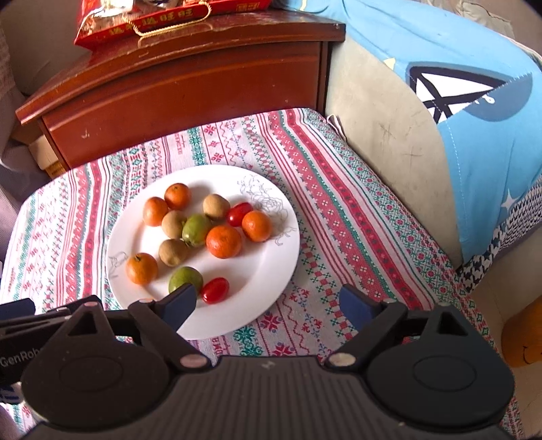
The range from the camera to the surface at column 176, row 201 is 260 millimetres.
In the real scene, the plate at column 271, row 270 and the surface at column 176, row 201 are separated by 126 millimetres, point to point.
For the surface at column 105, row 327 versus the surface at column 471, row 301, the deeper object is the surface at column 471, row 301.
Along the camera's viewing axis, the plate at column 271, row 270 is 227 millimetres out.
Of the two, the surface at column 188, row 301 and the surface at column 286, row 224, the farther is the surface at column 286, row 224.
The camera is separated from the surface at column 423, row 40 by 156 millimetres.
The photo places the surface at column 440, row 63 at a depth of 153 millimetres.
